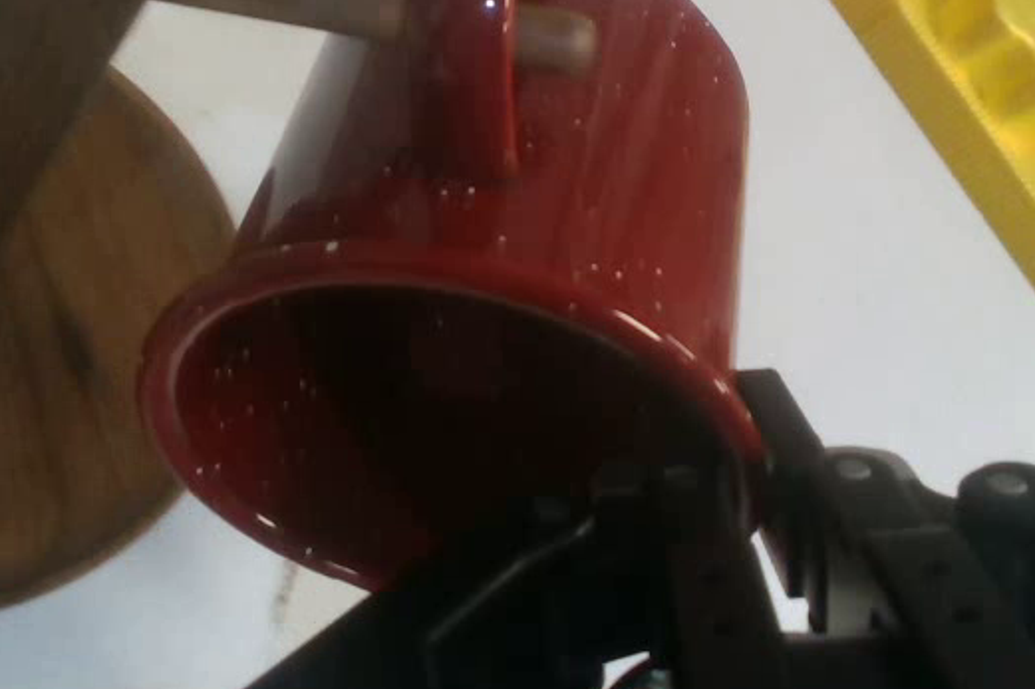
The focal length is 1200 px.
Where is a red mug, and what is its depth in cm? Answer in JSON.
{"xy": [447, 352], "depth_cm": 22.2}
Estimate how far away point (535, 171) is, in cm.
15.1
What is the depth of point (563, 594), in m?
0.13
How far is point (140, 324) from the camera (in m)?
0.29
